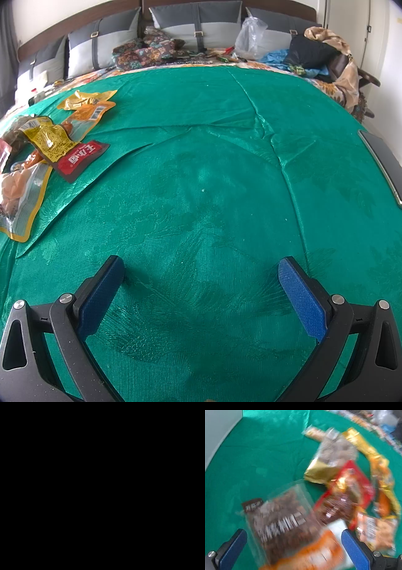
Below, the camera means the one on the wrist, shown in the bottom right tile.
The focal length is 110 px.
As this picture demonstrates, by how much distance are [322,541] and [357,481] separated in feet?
0.30

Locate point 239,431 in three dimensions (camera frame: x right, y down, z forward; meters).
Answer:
(-0.149, -0.144, 0.208)

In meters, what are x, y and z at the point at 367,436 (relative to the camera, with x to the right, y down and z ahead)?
(0.274, -0.224, 0.373)

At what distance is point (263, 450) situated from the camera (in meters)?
0.20

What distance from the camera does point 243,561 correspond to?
0.353 ft

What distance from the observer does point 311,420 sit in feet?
0.97

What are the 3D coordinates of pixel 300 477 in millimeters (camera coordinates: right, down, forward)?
(-5, -21, 186)

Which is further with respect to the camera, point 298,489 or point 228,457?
point 228,457

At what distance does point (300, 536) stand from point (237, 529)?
0.09m

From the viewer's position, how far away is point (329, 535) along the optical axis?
11.1cm

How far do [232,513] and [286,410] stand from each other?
0.35 meters

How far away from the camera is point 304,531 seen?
0.11 metres

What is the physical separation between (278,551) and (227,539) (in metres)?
0.08

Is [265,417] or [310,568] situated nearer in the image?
[310,568]

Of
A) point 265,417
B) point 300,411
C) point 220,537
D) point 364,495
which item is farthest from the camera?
point 300,411

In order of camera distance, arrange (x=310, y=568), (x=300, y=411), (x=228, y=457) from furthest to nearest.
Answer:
(x=300, y=411), (x=228, y=457), (x=310, y=568)

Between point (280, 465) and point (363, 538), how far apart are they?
172 mm

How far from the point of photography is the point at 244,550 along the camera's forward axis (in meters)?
0.12

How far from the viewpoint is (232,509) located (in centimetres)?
13.4

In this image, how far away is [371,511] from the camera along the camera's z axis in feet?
0.54

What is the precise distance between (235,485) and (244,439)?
0.11 m

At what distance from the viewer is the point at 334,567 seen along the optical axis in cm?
9.5

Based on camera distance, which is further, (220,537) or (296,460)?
(296,460)
